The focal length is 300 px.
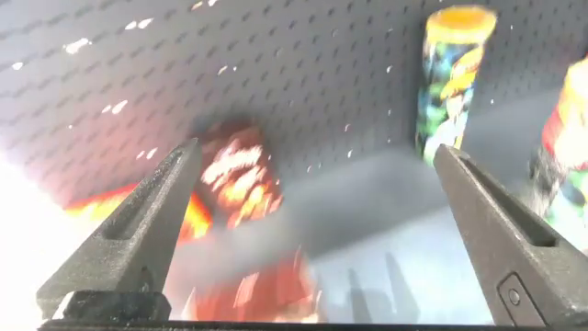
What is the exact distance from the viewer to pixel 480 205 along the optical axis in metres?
0.090

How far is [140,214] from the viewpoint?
3.24 inches

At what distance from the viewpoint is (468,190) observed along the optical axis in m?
0.096

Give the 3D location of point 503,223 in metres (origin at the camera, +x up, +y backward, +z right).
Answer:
(-0.014, -0.080, 0.055)

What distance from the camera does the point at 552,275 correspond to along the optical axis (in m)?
0.066

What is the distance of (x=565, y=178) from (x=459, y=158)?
176mm

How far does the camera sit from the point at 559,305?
62mm

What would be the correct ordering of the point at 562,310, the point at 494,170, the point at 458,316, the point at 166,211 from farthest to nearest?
the point at 494,170
the point at 458,316
the point at 166,211
the point at 562,310

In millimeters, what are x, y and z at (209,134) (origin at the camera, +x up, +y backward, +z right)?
(38, -321, -90)

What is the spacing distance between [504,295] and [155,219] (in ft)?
0.312

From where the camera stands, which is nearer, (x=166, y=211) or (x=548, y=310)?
(x=548, y=310)

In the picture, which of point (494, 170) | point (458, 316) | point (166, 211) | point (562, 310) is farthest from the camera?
point (494, 170)

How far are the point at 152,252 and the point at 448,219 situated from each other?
35.8cm

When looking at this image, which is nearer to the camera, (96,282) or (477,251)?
(96,282)

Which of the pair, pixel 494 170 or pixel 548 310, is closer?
pixel 548 310

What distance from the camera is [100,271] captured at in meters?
0.066

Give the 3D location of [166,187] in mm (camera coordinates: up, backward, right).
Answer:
(-5, -91, -38)

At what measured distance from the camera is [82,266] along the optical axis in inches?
2.63

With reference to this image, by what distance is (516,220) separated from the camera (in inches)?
3.19

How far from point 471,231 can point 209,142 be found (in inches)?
10.99

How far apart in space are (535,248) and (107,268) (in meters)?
0.099

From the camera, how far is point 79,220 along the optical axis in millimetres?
327
